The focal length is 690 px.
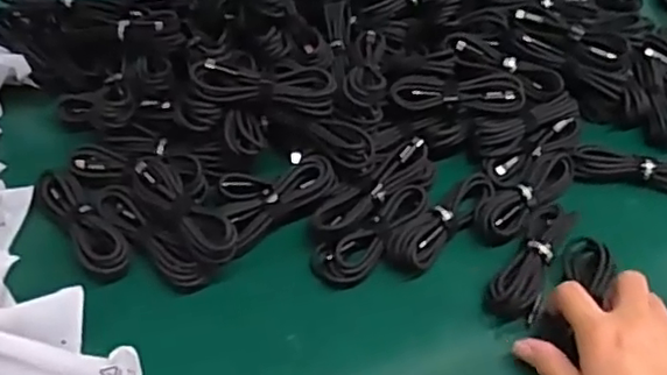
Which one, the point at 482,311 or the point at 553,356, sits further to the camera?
the point at 482,311

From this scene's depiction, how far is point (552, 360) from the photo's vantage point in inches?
16.95

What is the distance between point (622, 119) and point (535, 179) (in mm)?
140

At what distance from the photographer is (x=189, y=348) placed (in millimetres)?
462

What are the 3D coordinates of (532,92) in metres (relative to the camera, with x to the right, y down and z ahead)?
(0.180, -0.086, 0.624)

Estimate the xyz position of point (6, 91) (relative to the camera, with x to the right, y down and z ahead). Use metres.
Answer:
(-0.284, -0.083, 0.597)

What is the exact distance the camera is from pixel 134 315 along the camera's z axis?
18.75 inches

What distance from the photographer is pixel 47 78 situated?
60.9cm

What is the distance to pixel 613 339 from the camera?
400 mm

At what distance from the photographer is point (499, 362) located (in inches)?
18.20

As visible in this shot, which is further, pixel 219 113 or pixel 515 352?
pixel 219 113

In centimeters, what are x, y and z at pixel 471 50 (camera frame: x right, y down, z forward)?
(12.6, -12.5, 62.9)

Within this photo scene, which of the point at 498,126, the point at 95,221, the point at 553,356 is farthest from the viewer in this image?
the point at 498,126

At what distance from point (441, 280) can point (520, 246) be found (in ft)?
0.22

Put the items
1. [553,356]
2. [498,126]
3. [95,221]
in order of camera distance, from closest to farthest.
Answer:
1. [553,356]
2. [95,221]
3. [498,126]

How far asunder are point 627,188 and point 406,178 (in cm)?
21.0

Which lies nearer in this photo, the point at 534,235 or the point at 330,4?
the point at 534,235

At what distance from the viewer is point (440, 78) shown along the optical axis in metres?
0.61

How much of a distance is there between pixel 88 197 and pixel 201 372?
0.544 feet

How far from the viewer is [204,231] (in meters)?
0.48

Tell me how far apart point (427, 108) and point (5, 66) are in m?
0.36

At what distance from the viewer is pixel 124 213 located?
0.51 metres

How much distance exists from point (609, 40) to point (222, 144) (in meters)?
0.36
